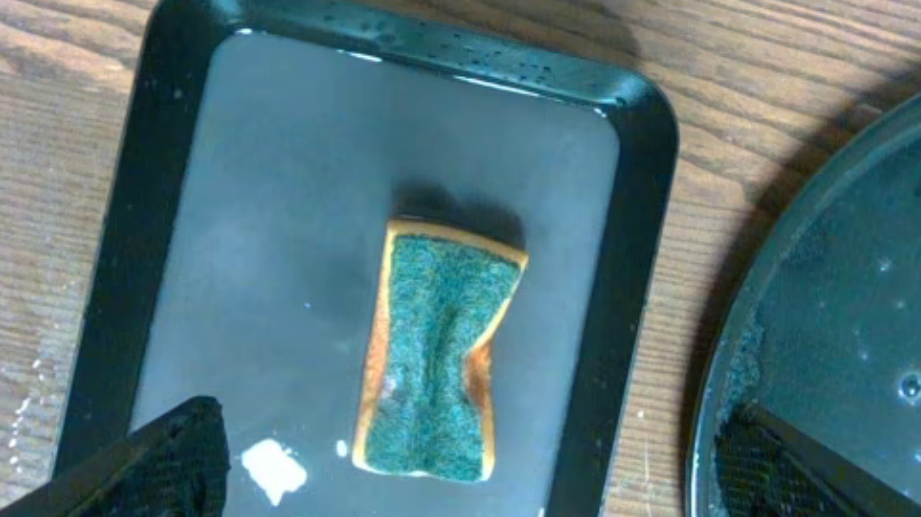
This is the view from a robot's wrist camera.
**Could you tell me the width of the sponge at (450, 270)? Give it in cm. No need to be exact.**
approximately 4 cm

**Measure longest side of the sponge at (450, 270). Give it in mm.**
approximately 91 mm

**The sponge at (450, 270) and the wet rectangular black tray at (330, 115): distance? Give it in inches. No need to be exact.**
approximately 3 in

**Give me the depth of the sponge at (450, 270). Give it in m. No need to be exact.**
approximately 0.22 m

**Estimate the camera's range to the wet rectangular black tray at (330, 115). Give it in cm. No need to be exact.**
approximately 25 cm

